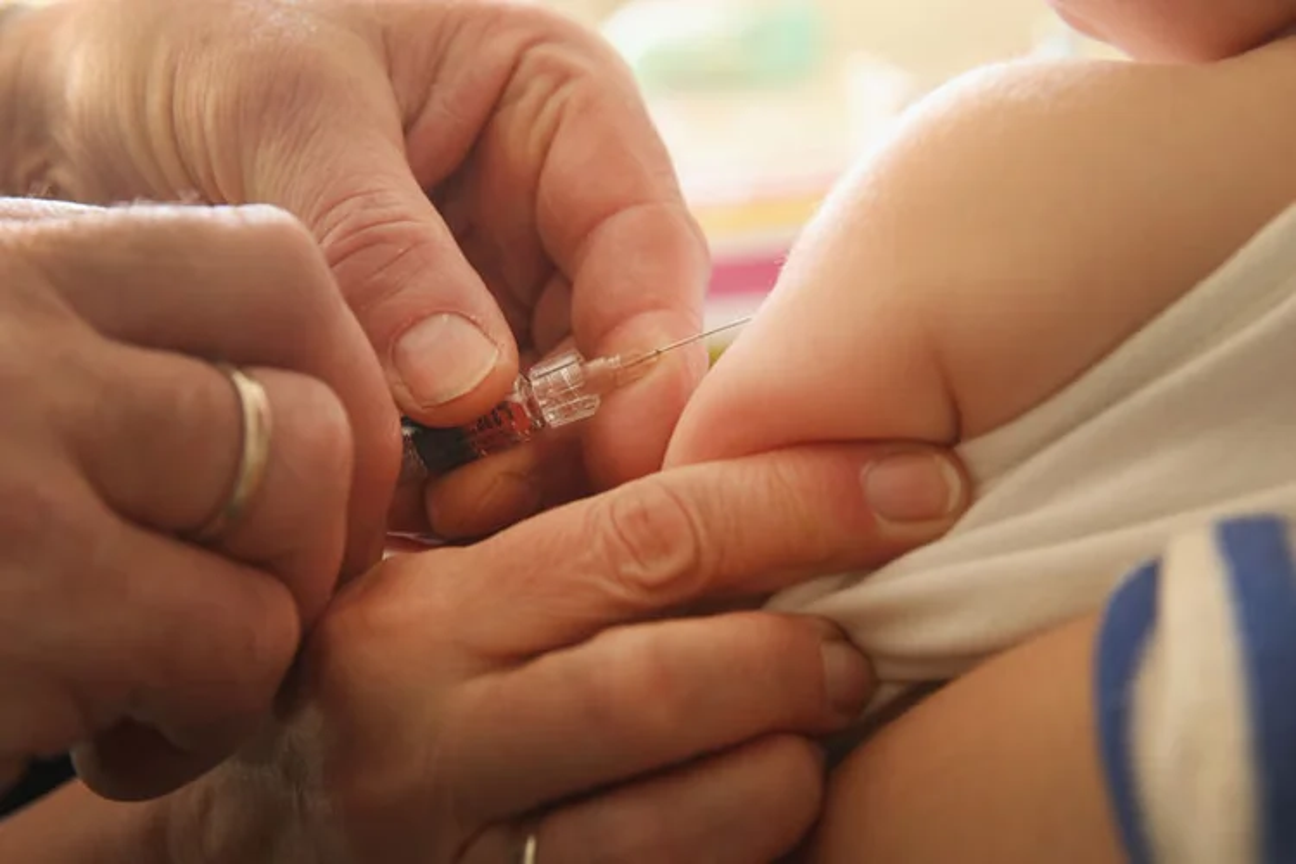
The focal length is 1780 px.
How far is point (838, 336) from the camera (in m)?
0.211
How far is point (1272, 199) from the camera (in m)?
0.199
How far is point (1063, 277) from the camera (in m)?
0.202
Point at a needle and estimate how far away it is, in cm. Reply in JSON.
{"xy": [685, 343], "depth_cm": 27.8}
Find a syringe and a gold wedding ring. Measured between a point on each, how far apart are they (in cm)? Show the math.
Syringe: pixel (529, 406), depth: about 27.2 cm
Gold wedding ring: pixel (246, 455), depth: about 20.3 cm
Difference across the image: about 2.8 cm
Depth difference = 27.2 - 20.3 = 6.9 cm
Distance = sqrt(difference across the image^2 + depth difference^2) = sqrt(2.8^2 + 6.9^2) = 7.4 cm
